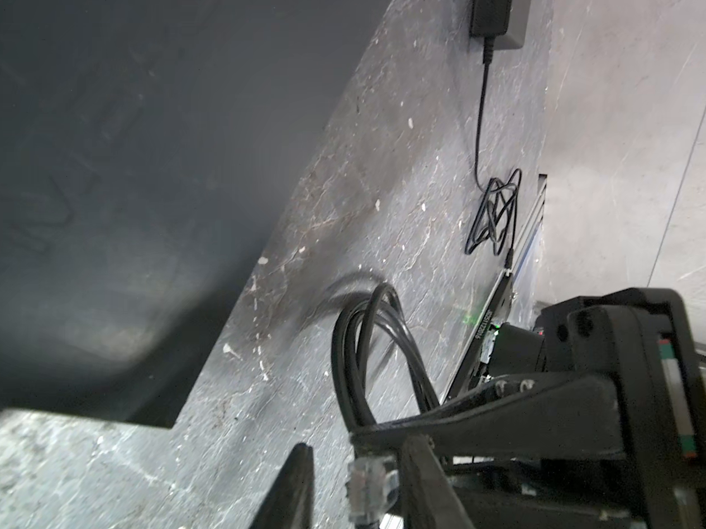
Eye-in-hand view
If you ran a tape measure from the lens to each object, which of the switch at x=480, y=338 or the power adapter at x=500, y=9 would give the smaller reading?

the power adapter

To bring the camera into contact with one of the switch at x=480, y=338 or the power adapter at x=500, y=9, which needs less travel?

the power adapter

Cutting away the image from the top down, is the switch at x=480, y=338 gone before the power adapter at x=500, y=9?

no

